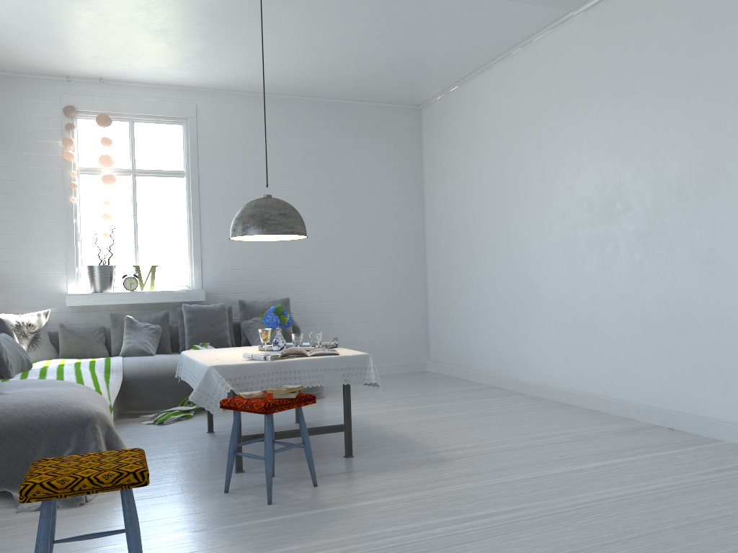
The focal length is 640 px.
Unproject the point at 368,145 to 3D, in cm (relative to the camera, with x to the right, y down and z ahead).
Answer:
(0, -192, 862)

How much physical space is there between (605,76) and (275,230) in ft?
10.7

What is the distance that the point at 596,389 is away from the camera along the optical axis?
5820 mm

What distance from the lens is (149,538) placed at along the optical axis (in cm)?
311

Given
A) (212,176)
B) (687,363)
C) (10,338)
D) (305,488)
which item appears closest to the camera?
(305,488)

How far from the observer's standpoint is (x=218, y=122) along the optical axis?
7.88m

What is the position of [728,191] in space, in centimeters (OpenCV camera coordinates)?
(254, -69, 451)

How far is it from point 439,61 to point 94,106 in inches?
156

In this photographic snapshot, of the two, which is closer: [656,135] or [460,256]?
[656,135]

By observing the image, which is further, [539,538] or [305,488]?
[305,488]

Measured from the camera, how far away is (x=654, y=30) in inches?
200

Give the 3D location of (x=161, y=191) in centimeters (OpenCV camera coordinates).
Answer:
(-250, -116, 768)

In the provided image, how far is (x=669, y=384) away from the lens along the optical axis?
505 centimetres

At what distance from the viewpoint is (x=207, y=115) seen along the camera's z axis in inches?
308

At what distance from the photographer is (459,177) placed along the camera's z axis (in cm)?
797

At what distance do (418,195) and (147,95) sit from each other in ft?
12.1

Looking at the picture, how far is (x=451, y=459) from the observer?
4.33m

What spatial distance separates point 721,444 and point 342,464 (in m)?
2.66

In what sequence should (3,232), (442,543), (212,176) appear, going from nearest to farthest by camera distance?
(442,543)
(3,232)
(212,176)

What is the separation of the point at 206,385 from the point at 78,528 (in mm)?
1132

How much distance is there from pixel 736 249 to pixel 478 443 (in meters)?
2.28

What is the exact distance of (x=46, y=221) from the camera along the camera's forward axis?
282 inches

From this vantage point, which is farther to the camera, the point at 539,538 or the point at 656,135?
the point at 656,135
